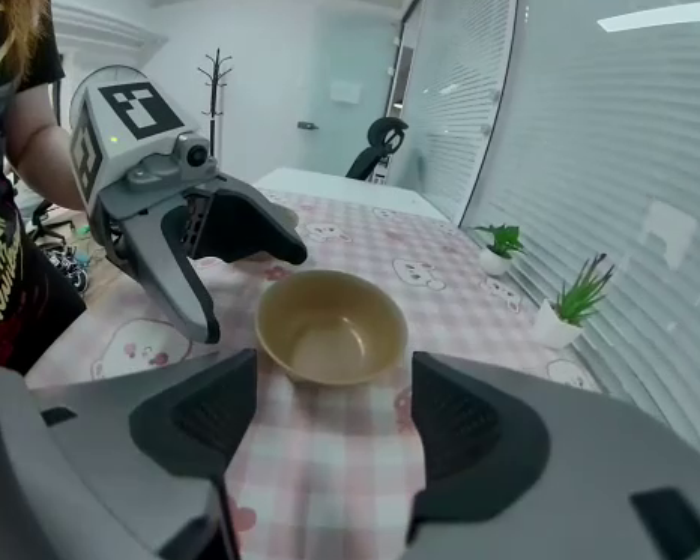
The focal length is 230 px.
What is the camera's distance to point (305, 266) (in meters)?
0.310

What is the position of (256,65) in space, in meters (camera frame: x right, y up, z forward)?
(-0.953, 2.191, 1.567)

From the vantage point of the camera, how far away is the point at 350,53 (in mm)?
1584

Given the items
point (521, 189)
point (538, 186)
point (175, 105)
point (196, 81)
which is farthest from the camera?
point (196, 81)

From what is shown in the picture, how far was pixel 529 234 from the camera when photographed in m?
0.387

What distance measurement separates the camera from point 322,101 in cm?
186.3

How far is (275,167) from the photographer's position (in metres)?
2.228

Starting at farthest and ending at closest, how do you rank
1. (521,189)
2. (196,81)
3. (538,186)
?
(196,81) → (521,189) → (538,186)

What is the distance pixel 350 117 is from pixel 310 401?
2.541 meters

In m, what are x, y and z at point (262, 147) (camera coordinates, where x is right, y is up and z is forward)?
(-0.963, 1.436, 2.087)

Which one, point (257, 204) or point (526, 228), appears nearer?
point (257, 204)

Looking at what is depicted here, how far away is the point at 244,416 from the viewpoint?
0.080m

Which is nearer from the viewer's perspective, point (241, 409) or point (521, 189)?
point (241, 409)

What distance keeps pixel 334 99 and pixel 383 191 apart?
1.864 meters

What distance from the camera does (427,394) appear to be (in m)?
0.080

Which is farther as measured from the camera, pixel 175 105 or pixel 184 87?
pixel 184 87

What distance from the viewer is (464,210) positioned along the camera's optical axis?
597mm

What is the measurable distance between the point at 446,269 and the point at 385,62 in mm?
2520

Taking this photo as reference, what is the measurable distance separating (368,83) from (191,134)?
252.7 cm

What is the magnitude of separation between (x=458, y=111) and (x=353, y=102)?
1.783 m

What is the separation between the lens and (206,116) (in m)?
1.807

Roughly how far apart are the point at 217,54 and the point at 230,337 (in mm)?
2945

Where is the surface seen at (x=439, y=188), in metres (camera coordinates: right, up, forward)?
(0.353, 0.345, 0.800)
